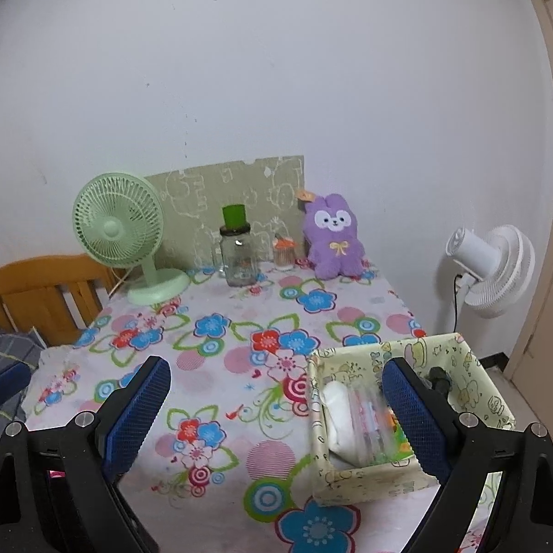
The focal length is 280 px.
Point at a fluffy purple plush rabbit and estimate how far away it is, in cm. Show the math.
Pixel: (330, 223)
Endpoints: (308, 241), (357, 232)
Size in the image = √((357 − 308)² + (241 − 232)²) = 50 px
Real size ≈ 12.1 cm
Distance = focal length × real size / size in the image = 280 × 12.1 / 50 = 67.8 cm
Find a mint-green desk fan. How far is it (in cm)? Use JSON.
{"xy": [118, 212], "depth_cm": 48.5}
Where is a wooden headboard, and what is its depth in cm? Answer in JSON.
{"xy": [34, 293], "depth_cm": 75.8}
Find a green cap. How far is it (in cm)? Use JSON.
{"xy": [235, 219], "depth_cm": 61.2}
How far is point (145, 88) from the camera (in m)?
0.554
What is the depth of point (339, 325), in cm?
50.2
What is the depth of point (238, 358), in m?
0.449
